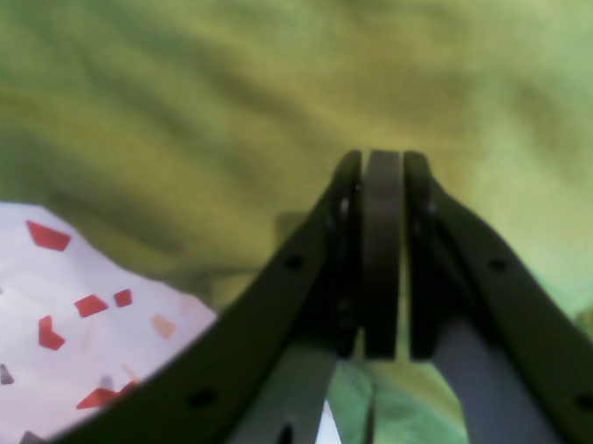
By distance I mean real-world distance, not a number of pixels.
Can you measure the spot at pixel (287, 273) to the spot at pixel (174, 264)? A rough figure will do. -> 0.09 m
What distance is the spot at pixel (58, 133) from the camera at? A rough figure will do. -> 0.17 m
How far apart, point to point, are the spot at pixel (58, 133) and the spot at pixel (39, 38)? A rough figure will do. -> 0.03 m
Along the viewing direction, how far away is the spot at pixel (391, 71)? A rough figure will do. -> 0.14 m
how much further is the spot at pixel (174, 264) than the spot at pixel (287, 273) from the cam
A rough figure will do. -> 0.09 m
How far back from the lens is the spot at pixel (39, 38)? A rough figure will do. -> 0.16 m
